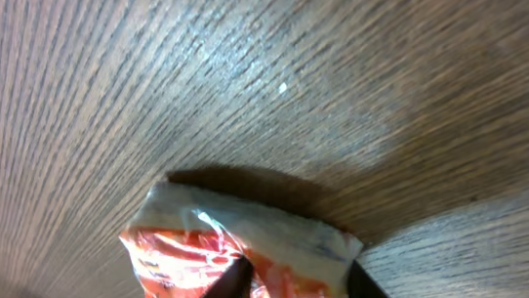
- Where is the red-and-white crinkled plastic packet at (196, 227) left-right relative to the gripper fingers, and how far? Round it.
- 3 centimetres left
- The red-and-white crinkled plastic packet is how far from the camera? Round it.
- 10 centimetres
